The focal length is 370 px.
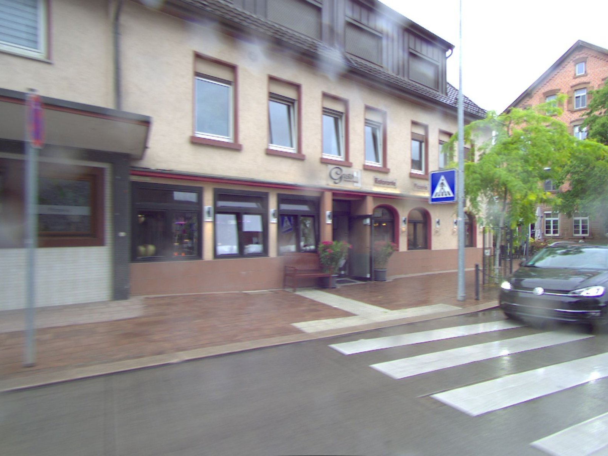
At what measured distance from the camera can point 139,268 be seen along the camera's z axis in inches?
316

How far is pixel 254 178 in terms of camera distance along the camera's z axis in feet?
31.5

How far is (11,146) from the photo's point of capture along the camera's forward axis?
21.3 ft

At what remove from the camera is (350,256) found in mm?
12468

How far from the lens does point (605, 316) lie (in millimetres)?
5689

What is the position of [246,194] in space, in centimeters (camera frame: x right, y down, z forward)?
(-148, -84, 980)

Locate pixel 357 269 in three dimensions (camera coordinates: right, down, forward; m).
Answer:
(1.76, 1.34, 12.31)

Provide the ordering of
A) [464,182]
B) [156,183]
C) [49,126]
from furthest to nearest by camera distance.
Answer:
[464,182] > [156,183] > [49,126]

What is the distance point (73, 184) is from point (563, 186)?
100 ft

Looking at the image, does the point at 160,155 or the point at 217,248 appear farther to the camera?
the point at 217,248

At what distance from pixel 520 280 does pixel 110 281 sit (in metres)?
7.54

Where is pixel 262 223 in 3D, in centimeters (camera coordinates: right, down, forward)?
(-109, -11, 1002)

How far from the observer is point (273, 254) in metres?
10.0

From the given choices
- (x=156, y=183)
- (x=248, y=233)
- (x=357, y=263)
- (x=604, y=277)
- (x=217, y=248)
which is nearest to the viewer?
(x=604, y=277)

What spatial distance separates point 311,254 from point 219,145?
378cm

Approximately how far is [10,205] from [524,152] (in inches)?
468

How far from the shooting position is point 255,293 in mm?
9528

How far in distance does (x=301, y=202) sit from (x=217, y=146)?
2.81 metres

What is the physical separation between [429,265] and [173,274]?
10.1 meters

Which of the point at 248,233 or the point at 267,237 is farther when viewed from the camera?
the point at 248,233

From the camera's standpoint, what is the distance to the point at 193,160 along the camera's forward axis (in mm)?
8894

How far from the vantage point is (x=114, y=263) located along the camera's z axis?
7.53 metres

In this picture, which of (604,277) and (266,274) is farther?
(266,274)
